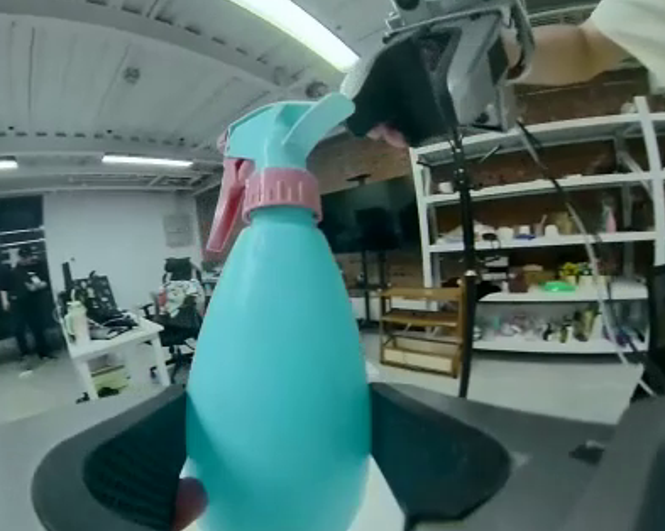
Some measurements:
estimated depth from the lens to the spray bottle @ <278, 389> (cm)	6
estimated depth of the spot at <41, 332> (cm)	231
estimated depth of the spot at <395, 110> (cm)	18
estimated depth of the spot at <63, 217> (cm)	288
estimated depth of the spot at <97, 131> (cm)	208
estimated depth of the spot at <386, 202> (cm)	270
